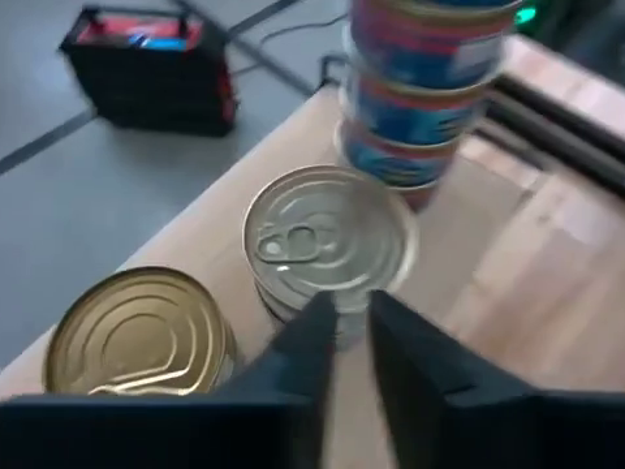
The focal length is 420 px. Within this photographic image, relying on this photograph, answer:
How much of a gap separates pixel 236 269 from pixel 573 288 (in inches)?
14.44

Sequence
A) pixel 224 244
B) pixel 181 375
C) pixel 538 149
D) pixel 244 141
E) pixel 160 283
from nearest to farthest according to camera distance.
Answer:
pixel 181 375
pixel 160 283
pixel 224 244
pixel 538 149
pixel 244 141

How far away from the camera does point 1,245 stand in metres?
1.440

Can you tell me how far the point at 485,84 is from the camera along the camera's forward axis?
0.215 m

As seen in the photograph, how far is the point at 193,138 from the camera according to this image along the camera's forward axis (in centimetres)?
168.4

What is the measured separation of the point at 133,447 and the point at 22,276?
1.645m

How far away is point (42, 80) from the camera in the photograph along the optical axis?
72.62 inches

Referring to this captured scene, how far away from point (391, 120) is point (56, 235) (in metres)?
1.545

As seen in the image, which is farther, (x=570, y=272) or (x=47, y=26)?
(x=47, y=26)

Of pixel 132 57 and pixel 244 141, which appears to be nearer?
pixel 132 57

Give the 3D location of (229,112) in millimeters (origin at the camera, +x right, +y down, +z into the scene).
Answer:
(-316, -466, 1622)

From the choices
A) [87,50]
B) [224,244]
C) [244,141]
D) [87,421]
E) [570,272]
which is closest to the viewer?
[87,421]

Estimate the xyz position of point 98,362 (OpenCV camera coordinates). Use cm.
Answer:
(-10.0, 6.0, 19.7)

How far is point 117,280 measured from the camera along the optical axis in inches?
8.57

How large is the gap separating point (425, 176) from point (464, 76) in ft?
0.254

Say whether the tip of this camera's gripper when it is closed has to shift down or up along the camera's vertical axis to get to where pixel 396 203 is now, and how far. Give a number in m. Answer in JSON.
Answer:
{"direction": "up", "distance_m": 0.036}

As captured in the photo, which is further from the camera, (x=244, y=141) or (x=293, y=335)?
(x=244, y=141)

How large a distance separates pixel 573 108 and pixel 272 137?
0.445 m

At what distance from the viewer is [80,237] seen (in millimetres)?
1456

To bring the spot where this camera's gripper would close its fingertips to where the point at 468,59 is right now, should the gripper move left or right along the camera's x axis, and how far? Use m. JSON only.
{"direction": "right", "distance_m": 0.060}

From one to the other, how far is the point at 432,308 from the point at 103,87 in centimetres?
157.8

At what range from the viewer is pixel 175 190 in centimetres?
155.7

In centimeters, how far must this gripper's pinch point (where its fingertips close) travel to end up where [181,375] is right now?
12.1

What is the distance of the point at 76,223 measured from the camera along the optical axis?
1486 mm

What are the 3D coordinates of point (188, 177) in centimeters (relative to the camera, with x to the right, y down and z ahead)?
(-46.6, -21.2, 158.8)

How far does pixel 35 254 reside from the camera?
4.671ft

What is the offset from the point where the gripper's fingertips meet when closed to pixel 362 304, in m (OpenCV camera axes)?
(0.012, 0.012, 0.086)
